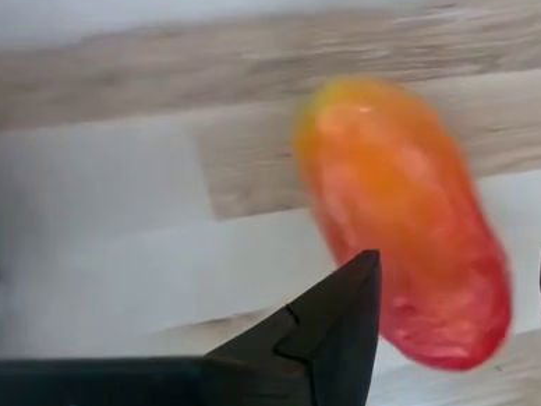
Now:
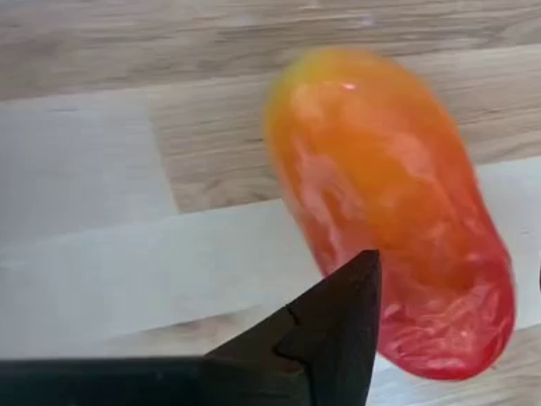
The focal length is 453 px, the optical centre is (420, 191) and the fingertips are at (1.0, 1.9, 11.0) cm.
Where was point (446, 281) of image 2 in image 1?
[452, 277]
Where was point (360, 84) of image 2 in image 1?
[374, 107]
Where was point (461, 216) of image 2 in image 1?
[461, 220]
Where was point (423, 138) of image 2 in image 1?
[428, 153]
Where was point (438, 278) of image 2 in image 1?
[445, 275]
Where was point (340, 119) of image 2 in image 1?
[357, 137]
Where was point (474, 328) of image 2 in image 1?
[474, 319]
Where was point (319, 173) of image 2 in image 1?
[339, 184]
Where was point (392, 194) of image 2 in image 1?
[401, 201]
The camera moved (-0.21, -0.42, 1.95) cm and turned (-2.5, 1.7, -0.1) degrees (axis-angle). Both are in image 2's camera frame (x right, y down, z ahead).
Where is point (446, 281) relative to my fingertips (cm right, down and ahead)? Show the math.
Match in image 1: (452, 277)
Lens distortion: small
Without the rotation = (452, 277) rotated by (2.5, -1.7, 0.1) degrees = (438, 257)
Disparity in y = 257 - 281 = -24 px
Pixels from centre = 257 - 191 = 66 px
Depth = (focal length * move down - pixels from centre * move ahead) / disparity = (453 * (-0.42) - 66 * 1.95) / (-24) = (-190.26 - 128.7) / (-24) = -318.96 / (-24) = 13.3 cm
Right of the camera = (x - centre x) * depth / focal length = (446 - 420) * 13.3 / 453 = 0.8 cm
Down from the camera = (y - centre y) * depth / focal length = (281 - 191) * 13.3 / 453 = 2.6 cm
From the fingertips = (right, down, depth) - fingertips = (0.8, 2.6, 13.3) - (1.0, 1.9, 11.0) = (-0.2, 0.7, 2.3) cm
Would the fingertips close on that exact spot? no
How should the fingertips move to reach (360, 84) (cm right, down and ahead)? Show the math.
Match in image 1: (374, 107)
Lens distortion: small
Without the rotation = (374, 107) rotated by (2.5, -1.7, 0.1) degrees = (360, 86)
Disparity in y = 86 - 84 = 2 px, too small to triangulate
Depth: about 12.2 cm
Right of the camera = (x - centre x) * depth / focal length = (360 - 420) * 12.2 / 453 = -1.6 cm
Down from the camera = (y - centre y) * depth / focal length = (84 - 191) * 12.2 / 453 = -2.9 cm
From the fingertips = (right, down, depth) - fingertips = (-1.6, -2.9, 12.2) - (1.0, 1.9, 11.0) = (-2.6, -4.8, 1.2) cm
Would the fingertips close on that exact spot? no
